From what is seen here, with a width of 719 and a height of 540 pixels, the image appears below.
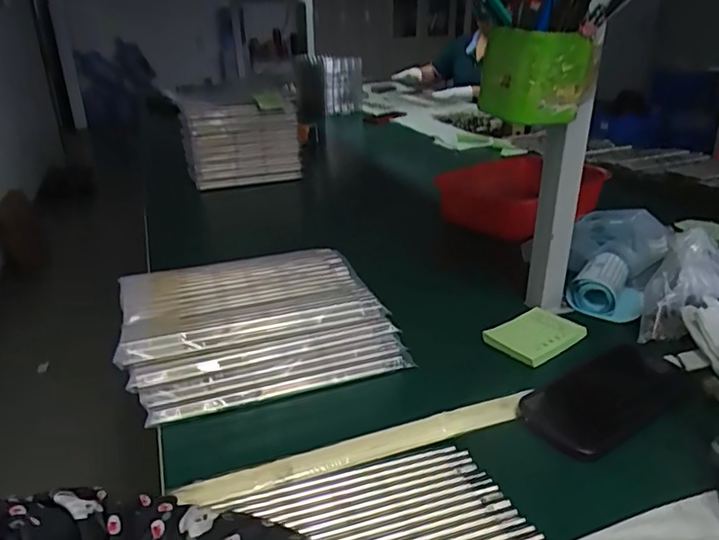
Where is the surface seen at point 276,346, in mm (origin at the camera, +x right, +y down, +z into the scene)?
(-80, 73, 535)

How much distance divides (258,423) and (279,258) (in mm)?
210

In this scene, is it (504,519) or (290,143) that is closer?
(504,519)

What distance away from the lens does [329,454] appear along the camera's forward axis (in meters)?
0.461

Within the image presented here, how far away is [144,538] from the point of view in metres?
0.239

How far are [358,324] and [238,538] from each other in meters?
0.332

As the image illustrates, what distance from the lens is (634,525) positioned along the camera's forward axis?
38.7cm

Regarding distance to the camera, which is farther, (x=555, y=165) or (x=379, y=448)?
(x=555, y=165)

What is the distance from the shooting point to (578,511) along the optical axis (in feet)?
1.301

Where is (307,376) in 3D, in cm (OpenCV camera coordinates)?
(-5.1, 10.4, 54.2)

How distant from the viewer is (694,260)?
598 mm

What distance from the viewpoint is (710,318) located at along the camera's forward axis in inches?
22.88

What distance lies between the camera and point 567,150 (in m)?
0.585

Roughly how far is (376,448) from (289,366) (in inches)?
4.76

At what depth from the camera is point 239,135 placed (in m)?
1.276

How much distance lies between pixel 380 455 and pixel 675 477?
0.226m

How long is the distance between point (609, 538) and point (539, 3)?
16.67 inches

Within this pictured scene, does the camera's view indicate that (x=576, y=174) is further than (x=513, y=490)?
Yes

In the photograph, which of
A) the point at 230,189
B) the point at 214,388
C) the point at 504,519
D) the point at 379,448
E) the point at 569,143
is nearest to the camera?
the point at 504,519

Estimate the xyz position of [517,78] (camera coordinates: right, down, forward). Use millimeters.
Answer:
(148, -180, 524)

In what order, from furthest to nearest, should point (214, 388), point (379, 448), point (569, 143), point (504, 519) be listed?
point (569, 143)
point (214, 388)
point (379, 448)
point (504, 519)

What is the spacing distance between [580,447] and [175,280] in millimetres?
447

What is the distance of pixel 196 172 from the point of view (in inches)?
50.46
